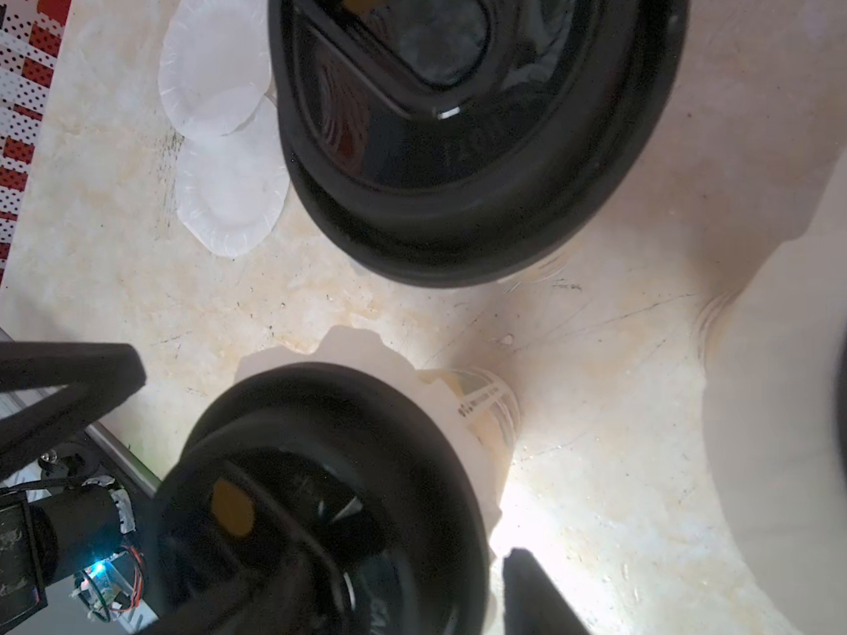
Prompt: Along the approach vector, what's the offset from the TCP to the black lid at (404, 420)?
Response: ~14mm

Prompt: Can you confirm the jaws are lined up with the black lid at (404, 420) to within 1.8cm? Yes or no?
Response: no

